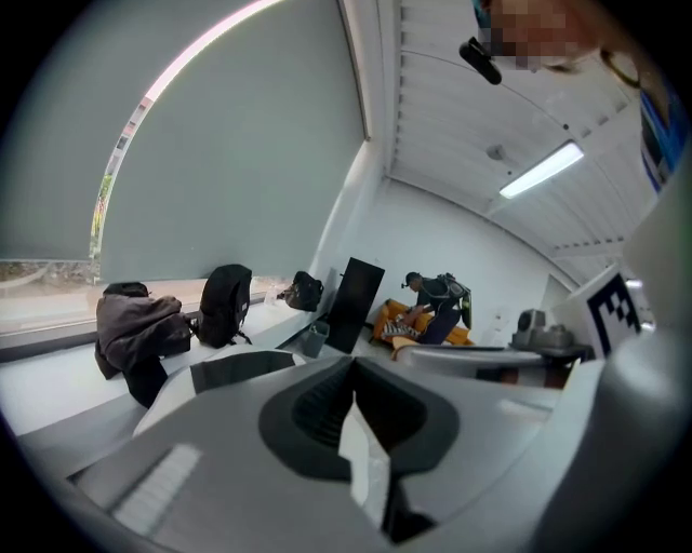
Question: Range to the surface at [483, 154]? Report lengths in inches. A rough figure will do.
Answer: 57 inches.

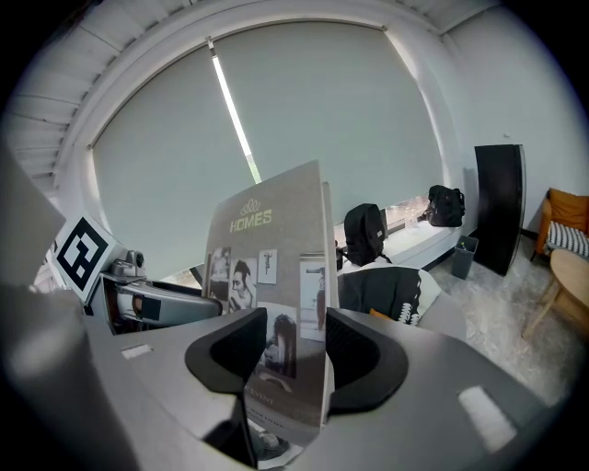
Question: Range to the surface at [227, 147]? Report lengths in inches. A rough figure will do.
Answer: 30 inches.

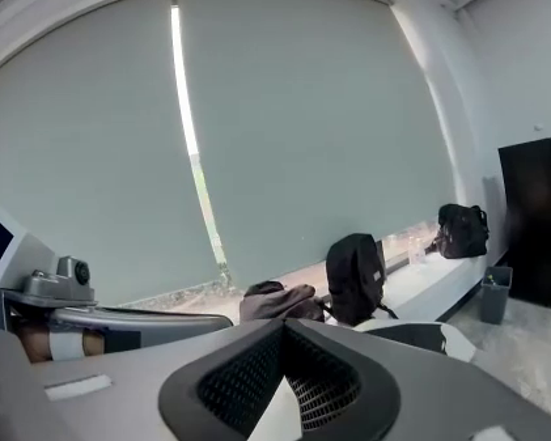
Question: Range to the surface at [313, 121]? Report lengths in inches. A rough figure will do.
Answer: 36 inches.

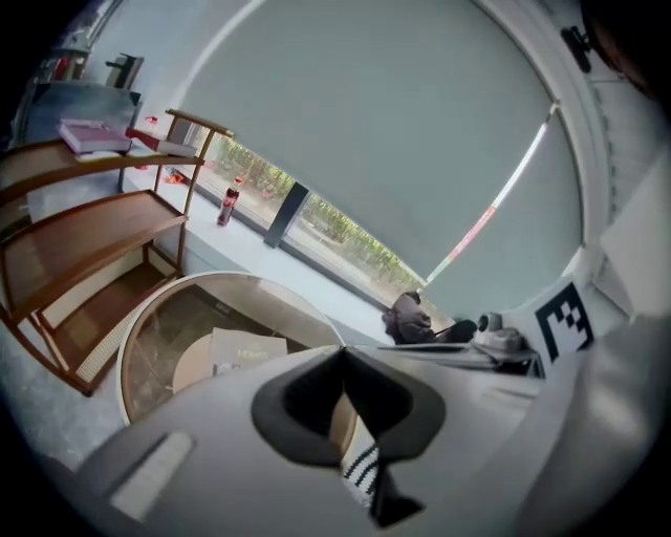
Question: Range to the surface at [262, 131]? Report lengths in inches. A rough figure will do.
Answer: 20 inches.

